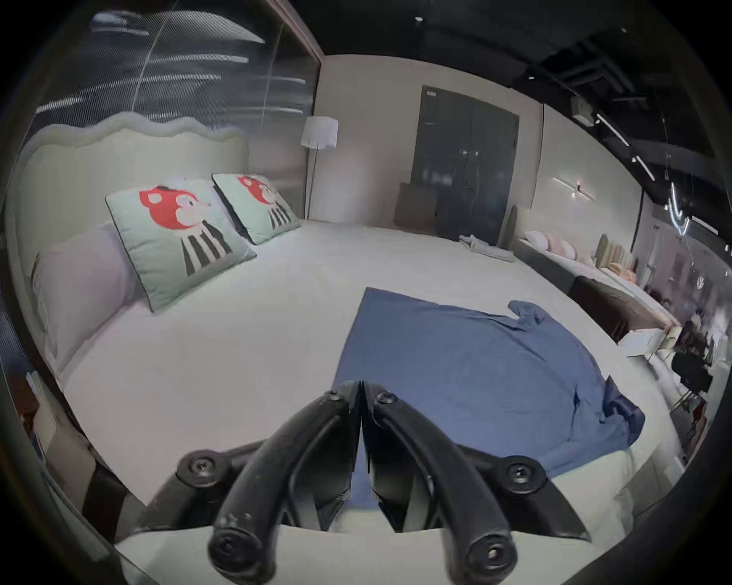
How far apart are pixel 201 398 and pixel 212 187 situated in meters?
0.942

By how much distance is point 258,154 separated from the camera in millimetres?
1376

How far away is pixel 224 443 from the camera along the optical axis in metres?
0.182

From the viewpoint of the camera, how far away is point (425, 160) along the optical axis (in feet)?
7.892

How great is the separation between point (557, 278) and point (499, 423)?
7.323 feet

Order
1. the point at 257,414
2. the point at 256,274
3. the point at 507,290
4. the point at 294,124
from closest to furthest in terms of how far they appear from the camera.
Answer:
the point at 257,414 < the point at 256,274 < the point at 507,290 < the point at 294,124

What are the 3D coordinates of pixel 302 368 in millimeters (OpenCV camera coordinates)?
(-100, 119, 316)

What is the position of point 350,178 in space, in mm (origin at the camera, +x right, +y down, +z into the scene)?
(-210, -1475, 2569)

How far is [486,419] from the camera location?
25.3cm

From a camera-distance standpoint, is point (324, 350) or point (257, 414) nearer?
point (257, 414)

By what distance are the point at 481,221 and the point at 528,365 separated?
290.9cm

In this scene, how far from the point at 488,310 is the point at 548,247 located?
2.616 meters

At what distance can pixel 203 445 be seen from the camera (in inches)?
6.66

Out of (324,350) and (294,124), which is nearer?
(324,350)

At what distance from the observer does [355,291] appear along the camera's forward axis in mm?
558

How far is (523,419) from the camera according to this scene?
247 millimetres

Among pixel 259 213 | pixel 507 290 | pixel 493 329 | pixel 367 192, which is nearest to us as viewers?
pixel 493 329

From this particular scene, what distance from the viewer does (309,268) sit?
654mm

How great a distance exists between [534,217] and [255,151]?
340.2 centimetres

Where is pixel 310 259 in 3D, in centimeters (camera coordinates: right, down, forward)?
(-19.3, -11.1, 72.2)

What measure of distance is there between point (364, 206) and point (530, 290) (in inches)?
94.22

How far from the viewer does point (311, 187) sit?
2593 millimetres
